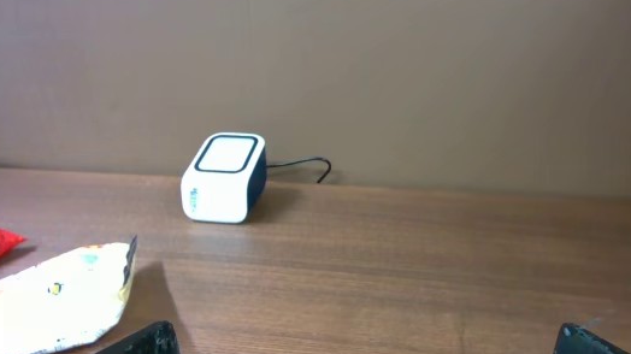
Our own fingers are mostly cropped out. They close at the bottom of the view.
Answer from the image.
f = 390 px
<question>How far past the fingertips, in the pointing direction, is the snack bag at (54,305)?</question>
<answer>About 6.8 inches, forward only.</answer>
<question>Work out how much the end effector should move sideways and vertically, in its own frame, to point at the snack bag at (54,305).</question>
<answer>Shift 9.9 inches to the left and 5.3 inches down.</answer>
